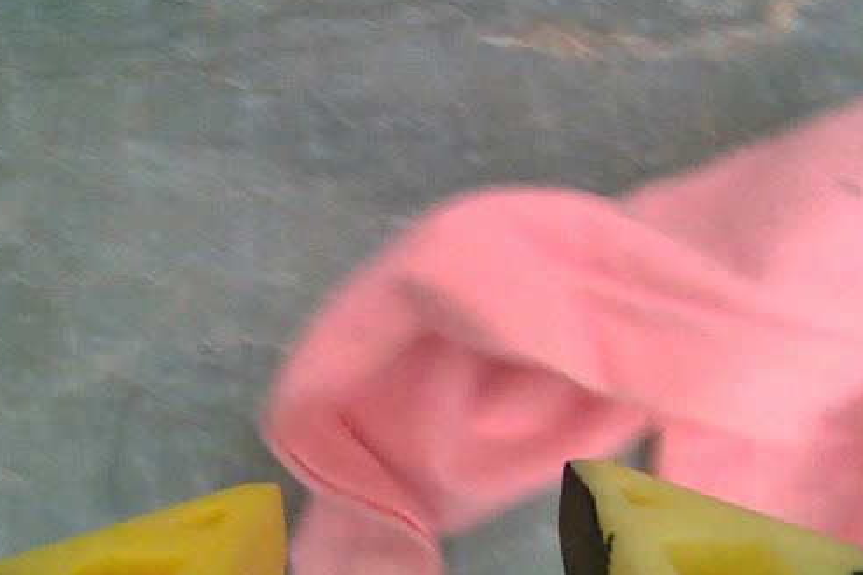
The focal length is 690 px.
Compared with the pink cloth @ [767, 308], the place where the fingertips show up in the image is lower.
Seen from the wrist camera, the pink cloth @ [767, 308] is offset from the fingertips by 8.1 centimetres right.
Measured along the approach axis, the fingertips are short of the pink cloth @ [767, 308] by 6.9 centimetres.
